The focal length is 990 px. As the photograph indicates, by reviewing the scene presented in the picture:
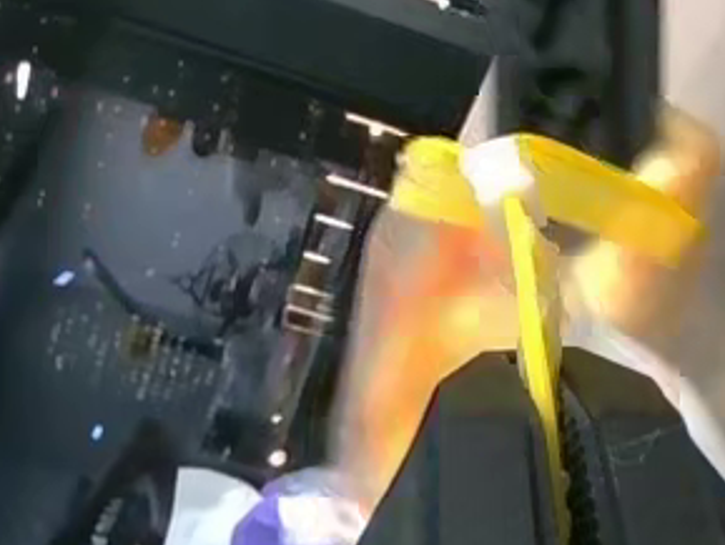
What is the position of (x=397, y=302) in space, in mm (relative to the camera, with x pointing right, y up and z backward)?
(5, -5, -147)

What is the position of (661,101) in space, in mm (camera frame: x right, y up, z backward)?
(48, 27, -155)

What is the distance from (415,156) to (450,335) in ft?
0.087

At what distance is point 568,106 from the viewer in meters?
0.154

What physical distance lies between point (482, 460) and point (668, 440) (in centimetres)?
1.5

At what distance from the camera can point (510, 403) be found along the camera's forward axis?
0.080 m

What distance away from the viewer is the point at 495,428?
76 millimetres

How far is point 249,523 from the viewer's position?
1.979ft

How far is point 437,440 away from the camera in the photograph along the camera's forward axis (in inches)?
2.97

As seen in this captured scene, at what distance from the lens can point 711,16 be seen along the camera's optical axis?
11.54 inches

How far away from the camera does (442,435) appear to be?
76 millimetres

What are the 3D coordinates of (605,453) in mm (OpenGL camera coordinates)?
(18, -14, -73)

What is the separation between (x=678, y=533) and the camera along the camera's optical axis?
0.216ft

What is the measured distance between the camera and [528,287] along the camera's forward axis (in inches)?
3.69
